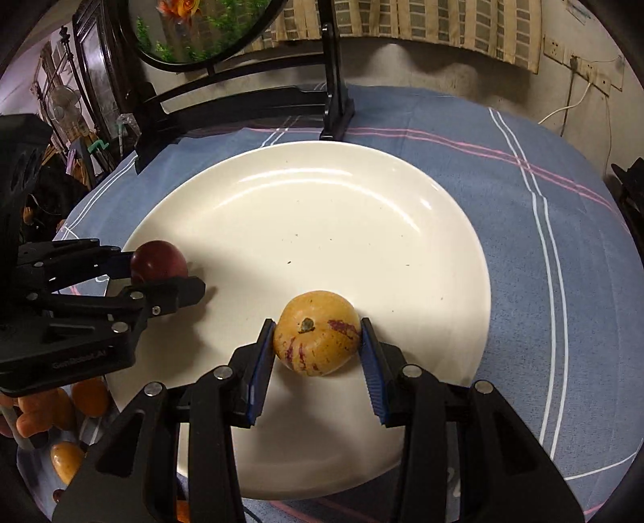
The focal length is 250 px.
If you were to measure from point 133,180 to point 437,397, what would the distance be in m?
0.46

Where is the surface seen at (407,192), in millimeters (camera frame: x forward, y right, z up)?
(160, 62, 49)

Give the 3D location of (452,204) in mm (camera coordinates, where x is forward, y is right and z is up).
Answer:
(137, 85, 37)

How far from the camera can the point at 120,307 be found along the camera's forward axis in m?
0.07

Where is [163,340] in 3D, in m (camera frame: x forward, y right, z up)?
(0.136, -0.104, -0.052)

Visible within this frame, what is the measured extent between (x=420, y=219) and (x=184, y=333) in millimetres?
171

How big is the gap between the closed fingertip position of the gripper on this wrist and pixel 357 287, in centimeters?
3.4

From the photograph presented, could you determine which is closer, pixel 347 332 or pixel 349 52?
pixel 347 332

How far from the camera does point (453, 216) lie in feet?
0.44

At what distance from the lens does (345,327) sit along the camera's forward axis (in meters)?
0.10

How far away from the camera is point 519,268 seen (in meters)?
0.13

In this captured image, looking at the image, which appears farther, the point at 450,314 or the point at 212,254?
the point at 212,254

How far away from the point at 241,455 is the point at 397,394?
82 millimetres

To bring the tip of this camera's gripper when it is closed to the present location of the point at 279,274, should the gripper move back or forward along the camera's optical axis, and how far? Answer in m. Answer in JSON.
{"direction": "forward", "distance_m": 0.028}

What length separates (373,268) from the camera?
0.488 feet

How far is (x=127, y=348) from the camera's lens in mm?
70

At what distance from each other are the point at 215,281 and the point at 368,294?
10.3cm

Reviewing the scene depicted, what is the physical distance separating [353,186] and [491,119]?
0.882 feet

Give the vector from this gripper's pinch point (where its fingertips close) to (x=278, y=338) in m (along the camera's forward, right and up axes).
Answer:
(-0.026, -0.019, 0.004)

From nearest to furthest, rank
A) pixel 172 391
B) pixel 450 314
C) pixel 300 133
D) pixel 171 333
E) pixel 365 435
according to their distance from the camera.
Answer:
pixel 172 391
pixel 365 435
pixel 450 314
pixel 171 333
pixel 300 133

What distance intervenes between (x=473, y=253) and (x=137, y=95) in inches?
19.90

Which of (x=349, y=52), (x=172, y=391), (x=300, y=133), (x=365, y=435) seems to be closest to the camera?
(x=172, y=391)

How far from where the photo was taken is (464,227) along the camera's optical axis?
12.7 centimetres

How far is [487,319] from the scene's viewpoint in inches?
3.65

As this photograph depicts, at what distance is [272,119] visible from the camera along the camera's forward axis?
1.057ft

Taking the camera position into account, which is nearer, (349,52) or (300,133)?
(300,133)

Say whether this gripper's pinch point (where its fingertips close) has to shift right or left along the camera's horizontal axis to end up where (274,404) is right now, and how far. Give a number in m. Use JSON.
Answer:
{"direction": "left", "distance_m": 0.024}
